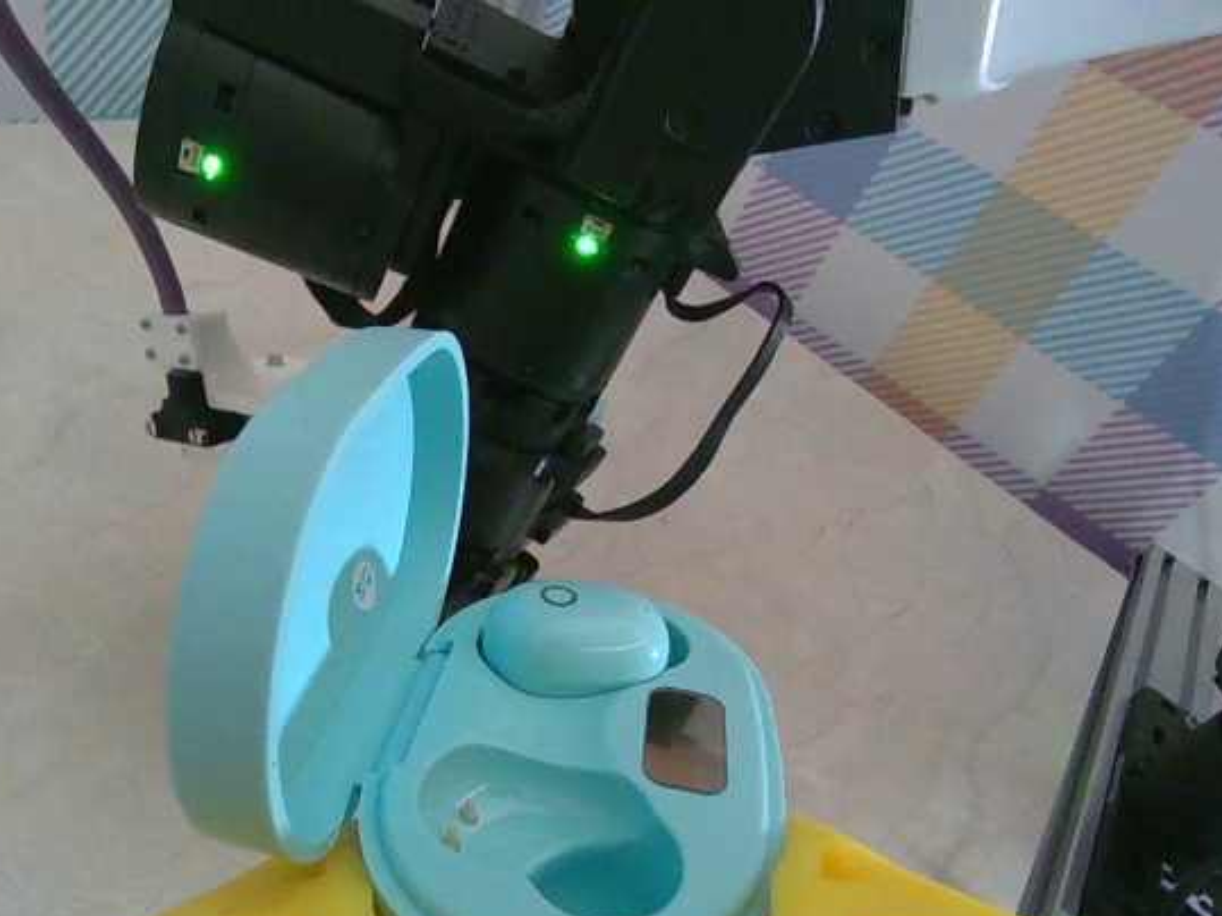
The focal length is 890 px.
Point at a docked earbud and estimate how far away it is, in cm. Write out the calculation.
Location: (563, 640)
Endpoints: (481, 640), (669, 640)
Apparent size = 669 − 481 = 188 px
Actual size ≈ 2.1 cm
Depth = focal length × actual size / apparent size = 890 × 2.1 / 188 = 9.9 cm
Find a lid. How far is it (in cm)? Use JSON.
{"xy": [250, 697], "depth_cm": 6.1}
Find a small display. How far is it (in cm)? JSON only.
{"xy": [683, 758], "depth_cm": 8.8}
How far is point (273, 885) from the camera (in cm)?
7.5
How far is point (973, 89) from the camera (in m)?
0.182
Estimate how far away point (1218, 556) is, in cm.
68.2
